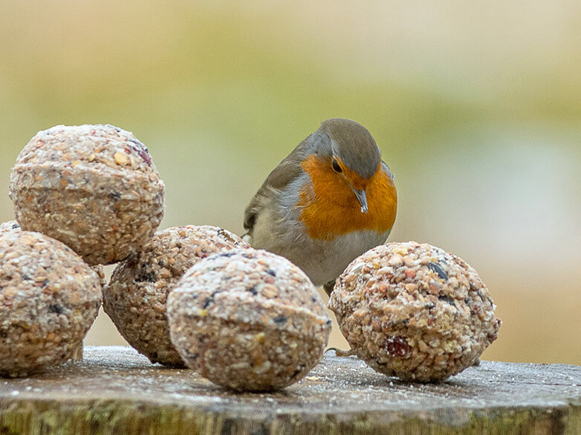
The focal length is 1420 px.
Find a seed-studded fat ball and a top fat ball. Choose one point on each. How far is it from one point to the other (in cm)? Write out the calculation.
Seed-studded fat ball: at (15, 301), depth: about 47.5 cm
Top fat ball: at (89, 190), depth: about 49.9 cm
Offset in the image plane: about 4.4 cm
Depth offset = 49.9 - 47.5 = 2.4 cm
Total distance = sqrt(offset in the image plane^2 + depth offset^2) = sqrt(4.4^2 + 2.4^2) = 5.0 cm
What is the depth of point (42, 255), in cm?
48.4
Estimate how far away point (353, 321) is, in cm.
50.6
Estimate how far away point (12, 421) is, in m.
0.45
